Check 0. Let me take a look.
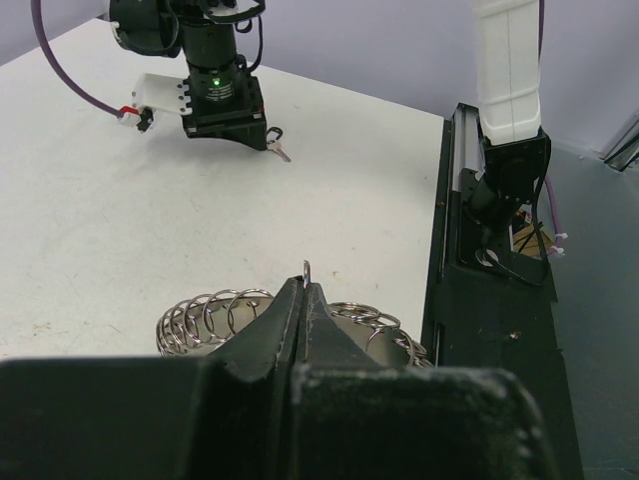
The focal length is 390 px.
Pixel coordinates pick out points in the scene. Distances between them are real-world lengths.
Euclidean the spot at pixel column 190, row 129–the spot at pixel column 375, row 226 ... 256 mm.
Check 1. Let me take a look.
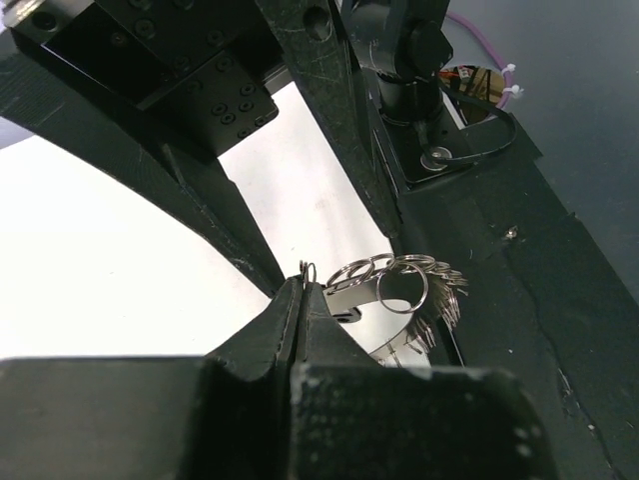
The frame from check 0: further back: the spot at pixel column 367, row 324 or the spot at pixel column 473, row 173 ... The spot at pixel column 473, row 173.
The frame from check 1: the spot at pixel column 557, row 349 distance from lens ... 288 mm.
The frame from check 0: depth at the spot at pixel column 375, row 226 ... 508 mm.
